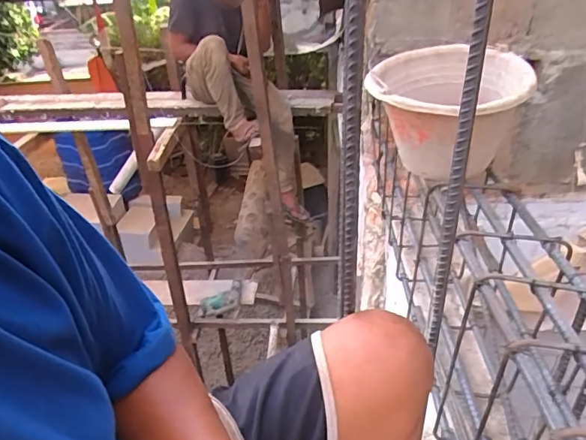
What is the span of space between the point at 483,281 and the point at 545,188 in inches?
39.04

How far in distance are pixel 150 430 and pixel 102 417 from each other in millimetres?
91

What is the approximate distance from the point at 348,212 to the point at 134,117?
1.77 meters

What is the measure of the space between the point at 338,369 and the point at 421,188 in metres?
1.08

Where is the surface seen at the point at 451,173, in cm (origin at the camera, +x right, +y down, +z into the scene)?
(25.9, -7.7, 76.3)

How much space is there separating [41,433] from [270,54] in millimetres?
2753

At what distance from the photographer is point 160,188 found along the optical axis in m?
2.17

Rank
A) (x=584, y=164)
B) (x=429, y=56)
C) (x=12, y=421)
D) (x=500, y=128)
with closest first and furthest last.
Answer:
(x=12, y=421) < (x=500, y=128) < (x=429, y=56) < (x=584, y=164)

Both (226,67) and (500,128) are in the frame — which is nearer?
(500,128)

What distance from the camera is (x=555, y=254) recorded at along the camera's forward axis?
2.001 ft

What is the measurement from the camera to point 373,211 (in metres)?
1.61

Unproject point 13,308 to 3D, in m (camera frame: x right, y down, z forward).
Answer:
(-0.144, 0.045, 0.240)

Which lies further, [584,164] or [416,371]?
[584,164]

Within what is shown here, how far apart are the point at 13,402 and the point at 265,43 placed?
2.73 m

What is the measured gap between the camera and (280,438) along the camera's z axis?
0.43 m

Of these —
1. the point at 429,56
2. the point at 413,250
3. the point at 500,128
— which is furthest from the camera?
the point at 413,250

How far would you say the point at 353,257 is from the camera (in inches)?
19.07

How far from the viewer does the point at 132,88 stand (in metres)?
1.94

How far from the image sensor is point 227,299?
2.69m

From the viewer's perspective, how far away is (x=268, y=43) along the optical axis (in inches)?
105.71

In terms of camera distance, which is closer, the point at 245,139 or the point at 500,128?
the point at 500,128

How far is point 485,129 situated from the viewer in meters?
0.68

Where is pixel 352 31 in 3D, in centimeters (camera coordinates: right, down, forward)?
(4.7, -14.9, 36.7)
